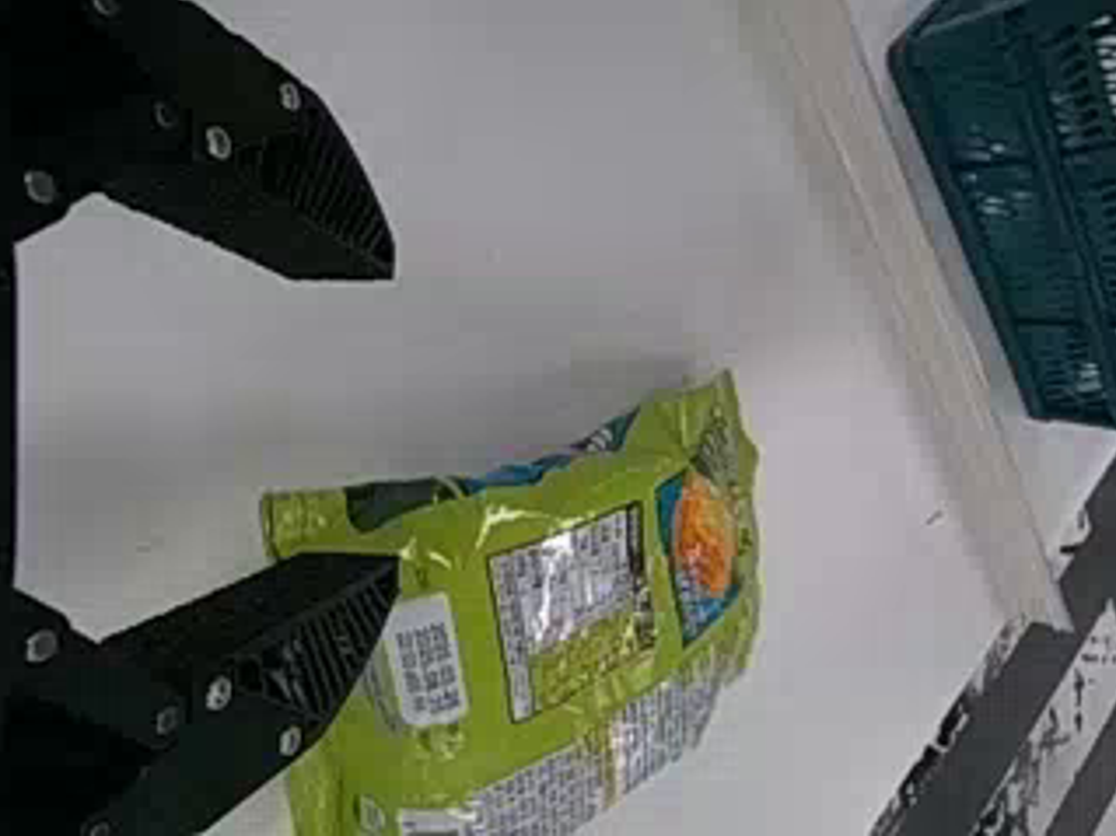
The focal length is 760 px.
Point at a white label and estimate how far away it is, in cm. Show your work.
Location: (421, 638)
Opposite edges: (394, 668), (459, 655)
Span in the image = √((459 − 394)² + (668 − 655)²) = 66 px
Real span ≈ 2.0 cm
Depth = focal length × real span ÷ span in the image = 760 × 2.0 ÷ 66 = 23.0 cm
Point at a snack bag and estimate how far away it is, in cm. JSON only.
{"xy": [571, 631], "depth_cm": 27.1}
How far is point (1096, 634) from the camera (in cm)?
241.2
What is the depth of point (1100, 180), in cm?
40.0
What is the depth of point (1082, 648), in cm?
236.9
